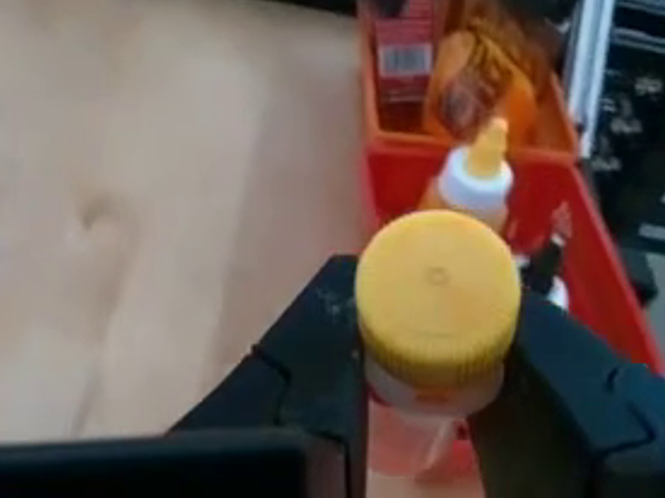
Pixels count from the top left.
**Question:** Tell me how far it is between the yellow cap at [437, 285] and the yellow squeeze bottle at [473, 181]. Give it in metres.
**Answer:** It's about 0.232 metres.

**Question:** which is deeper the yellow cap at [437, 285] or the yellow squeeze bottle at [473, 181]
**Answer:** That would be the yellow squeeze bottle.

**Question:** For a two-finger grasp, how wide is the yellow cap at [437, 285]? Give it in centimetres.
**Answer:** Roughly 1.7 centimetres.

